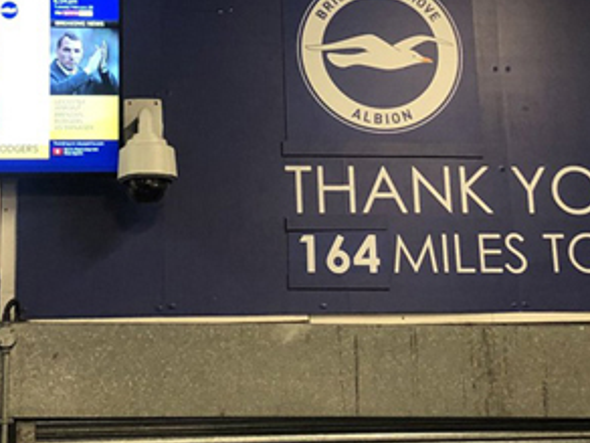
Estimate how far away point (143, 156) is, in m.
4.26
